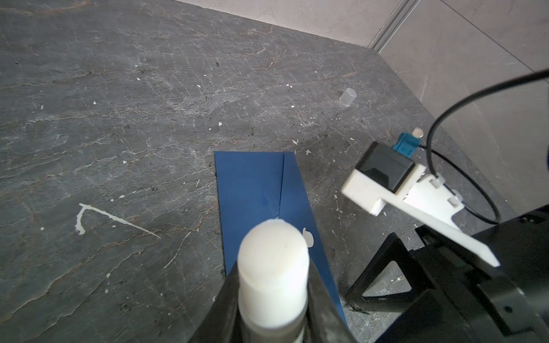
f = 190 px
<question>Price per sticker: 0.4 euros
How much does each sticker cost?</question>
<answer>0.4 euros</answer>
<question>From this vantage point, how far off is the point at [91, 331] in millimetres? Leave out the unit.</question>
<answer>129</answer>
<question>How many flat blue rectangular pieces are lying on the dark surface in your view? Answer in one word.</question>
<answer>One</answer>
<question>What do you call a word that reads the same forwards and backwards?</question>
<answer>A word that reads the same in both directions is called a palindrome.</answer>
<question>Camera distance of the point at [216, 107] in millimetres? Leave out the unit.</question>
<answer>271</answer>
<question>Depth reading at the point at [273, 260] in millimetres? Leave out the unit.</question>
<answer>59</answer>
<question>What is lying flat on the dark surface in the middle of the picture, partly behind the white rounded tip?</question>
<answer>It is a flat blue rectangular piece, like a card or folder.</answer>
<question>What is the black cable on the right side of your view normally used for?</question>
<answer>A cable like that is normally used to carry power or data to a device.</answer>
